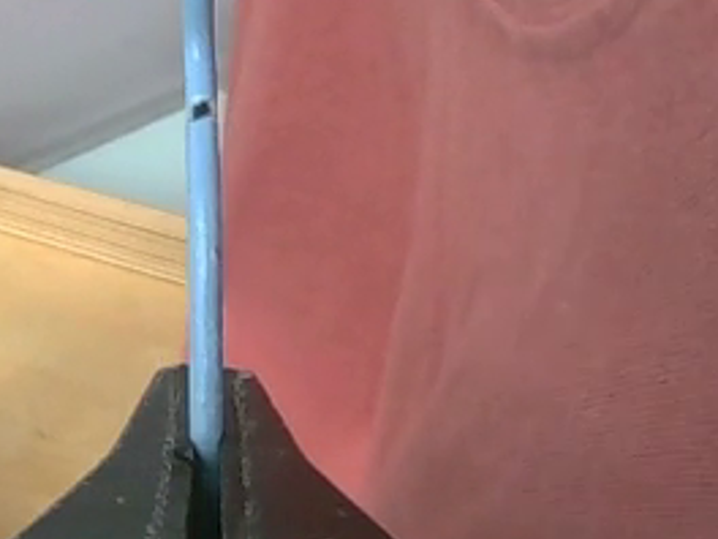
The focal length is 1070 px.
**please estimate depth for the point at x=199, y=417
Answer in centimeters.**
12.0 centimeters

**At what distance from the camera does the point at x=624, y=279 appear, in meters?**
0.128 meters

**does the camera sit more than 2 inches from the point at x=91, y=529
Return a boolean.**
true

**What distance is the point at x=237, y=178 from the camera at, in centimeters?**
36.0 centimeters

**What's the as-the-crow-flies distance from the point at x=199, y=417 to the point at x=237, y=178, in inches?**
9.7 inches

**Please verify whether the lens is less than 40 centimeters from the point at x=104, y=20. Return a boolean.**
false

